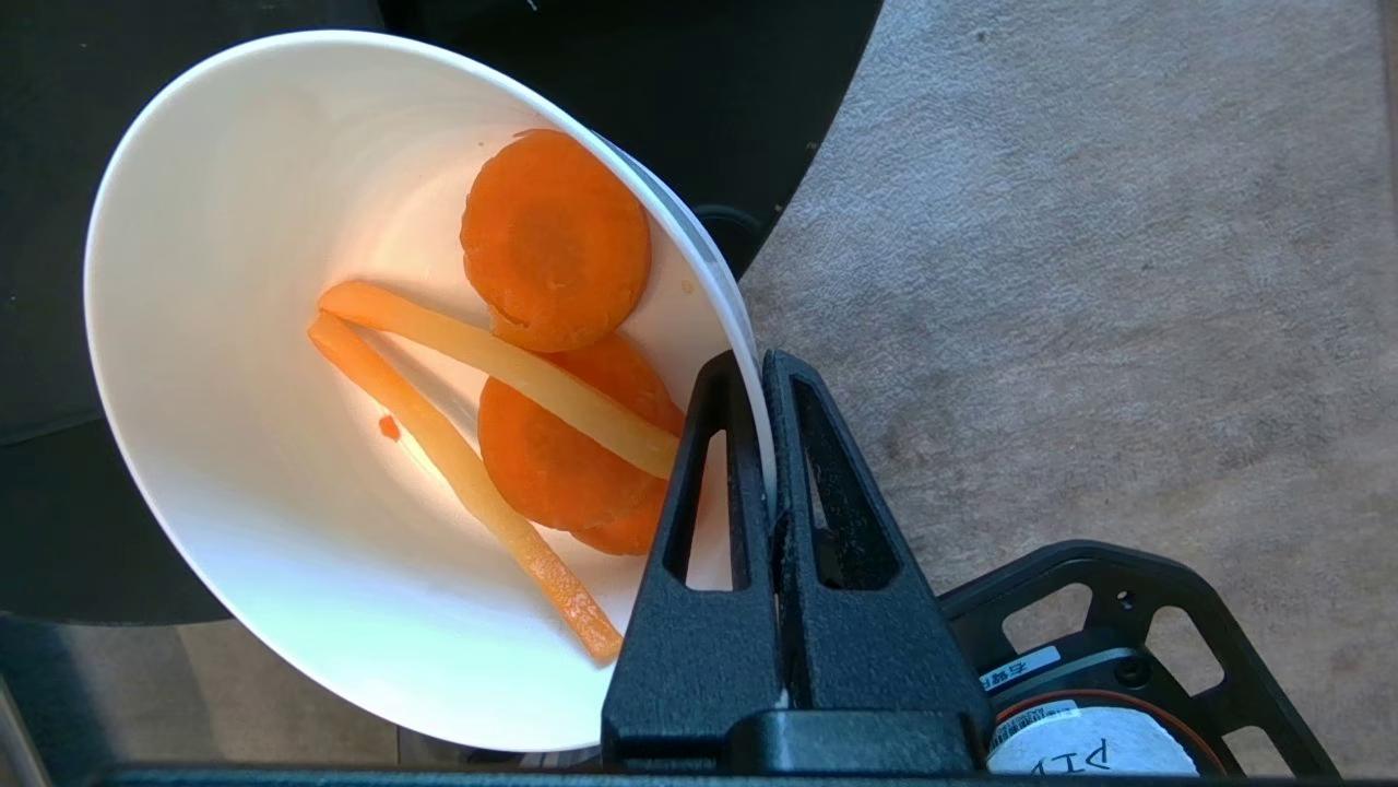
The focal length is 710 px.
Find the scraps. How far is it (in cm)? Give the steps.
Location: (556, 241)
Endpoints: (476, 177), (624, 319)
Apparent size = sqrt((624 - 476)**2 + (319 - 177)**2) = 205 px
Actual size ~ 3.8 cm
Distance = focal length * actual size / apparent size = 710 * 3.8 / 205 = 13.2 cm
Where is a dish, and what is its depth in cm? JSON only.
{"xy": [218, 327], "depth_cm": 13.2}
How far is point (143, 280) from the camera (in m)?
0.118
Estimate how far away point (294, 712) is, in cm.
95.0
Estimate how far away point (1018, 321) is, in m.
0.726
